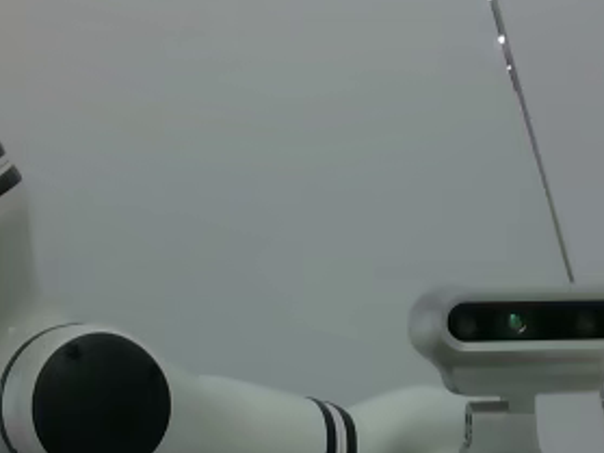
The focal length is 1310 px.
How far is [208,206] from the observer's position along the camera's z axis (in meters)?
0.857

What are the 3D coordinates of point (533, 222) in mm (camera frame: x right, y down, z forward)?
(152, -3, 858)

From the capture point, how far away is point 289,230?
857mm

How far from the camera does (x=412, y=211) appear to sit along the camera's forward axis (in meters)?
0.859

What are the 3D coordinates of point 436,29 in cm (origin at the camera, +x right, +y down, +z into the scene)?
(8.8, -12.9, 86.4)

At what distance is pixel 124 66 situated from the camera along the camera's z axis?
2.825ft

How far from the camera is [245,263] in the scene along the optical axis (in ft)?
2.806

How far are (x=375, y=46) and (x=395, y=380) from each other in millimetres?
219

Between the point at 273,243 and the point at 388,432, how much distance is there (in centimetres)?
29.1

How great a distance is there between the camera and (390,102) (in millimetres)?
862

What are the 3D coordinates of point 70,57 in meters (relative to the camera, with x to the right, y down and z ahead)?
(-0.150, -0.109, 0.861)

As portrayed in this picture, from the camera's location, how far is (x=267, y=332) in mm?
853

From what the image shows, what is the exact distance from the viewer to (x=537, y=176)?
858 mm

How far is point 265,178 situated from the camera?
859mm

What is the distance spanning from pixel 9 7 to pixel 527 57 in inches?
13.28

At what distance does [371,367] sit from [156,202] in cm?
17.7

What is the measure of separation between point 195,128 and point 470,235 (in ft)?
0.632

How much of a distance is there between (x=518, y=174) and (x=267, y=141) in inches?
6.53
